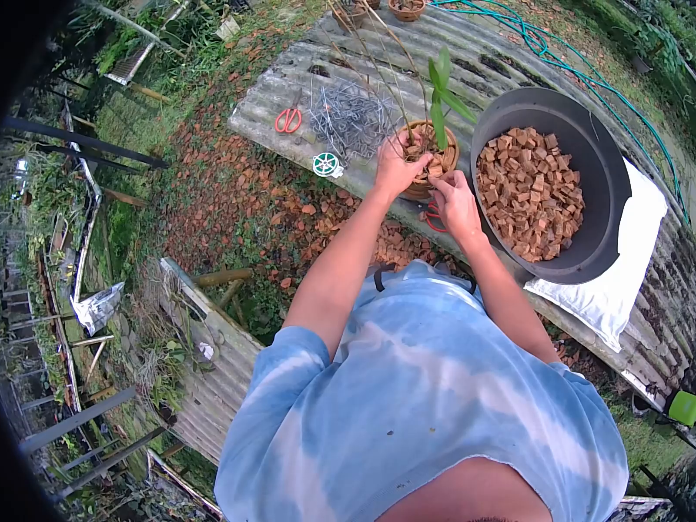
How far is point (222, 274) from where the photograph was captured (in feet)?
4.053

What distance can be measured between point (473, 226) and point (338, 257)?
253mm

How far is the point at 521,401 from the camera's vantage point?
17.8 centimetres

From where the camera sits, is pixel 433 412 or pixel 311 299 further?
pixel 311 299

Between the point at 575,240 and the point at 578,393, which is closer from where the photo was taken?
the point at 578,393

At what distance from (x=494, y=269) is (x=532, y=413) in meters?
0.288

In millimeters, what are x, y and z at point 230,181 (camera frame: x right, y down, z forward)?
(-759, -498, 1540)

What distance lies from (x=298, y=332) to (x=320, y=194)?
49.10 inches

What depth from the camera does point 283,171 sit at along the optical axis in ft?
4.850

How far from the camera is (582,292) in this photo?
1.847 feet

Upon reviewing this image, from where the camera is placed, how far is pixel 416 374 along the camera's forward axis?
225mm

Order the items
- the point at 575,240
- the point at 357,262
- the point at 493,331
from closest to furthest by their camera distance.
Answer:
the point at 493,331 → the point at 357,262 → the point at 575,240

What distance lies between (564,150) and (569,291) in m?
0.427

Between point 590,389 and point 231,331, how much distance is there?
1064 millimetres

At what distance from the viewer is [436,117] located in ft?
0.915

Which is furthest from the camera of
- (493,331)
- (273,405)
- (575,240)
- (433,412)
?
(575,240)

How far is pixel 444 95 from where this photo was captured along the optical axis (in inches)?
8.78

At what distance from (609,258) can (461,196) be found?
42.6cm

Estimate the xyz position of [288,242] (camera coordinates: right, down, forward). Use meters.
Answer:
(-0.342, -0.105, 1.501)

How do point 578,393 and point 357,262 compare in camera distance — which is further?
point 357,262

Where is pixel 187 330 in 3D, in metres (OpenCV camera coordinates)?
(-0.661, 0.269, 0.922)

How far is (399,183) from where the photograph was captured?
48.0 cm

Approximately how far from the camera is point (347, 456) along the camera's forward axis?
160mm
